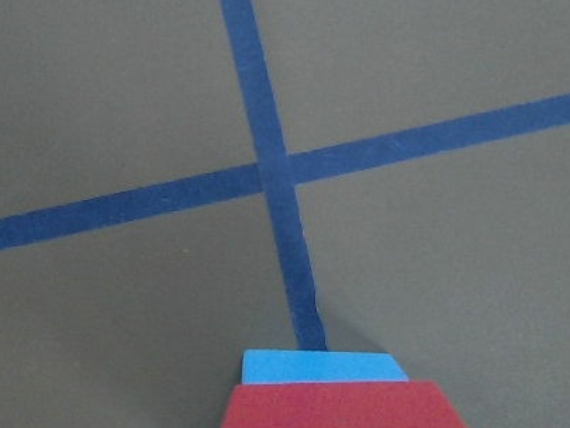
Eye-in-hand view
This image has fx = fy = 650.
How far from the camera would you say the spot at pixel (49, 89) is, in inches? 8.2
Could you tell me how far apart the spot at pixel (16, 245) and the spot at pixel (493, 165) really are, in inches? 6.2
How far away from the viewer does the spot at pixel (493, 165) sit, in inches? 8.6
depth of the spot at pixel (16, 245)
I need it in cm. 21.1
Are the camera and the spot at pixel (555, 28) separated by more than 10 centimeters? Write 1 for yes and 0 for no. 1
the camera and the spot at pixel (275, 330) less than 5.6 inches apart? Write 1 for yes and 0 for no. 0
